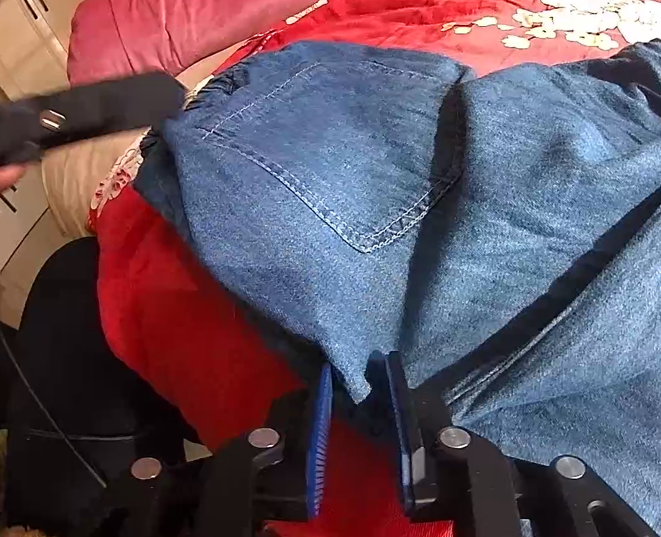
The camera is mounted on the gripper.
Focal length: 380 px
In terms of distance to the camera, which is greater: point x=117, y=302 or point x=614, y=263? point x=117, y=302
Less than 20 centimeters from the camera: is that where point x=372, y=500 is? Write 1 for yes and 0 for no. 1
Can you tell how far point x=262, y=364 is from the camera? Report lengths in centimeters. 15.9 centimeters
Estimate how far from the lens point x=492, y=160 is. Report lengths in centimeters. 11.7 centimeters
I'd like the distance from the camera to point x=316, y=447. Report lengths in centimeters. 7.6 centimeters
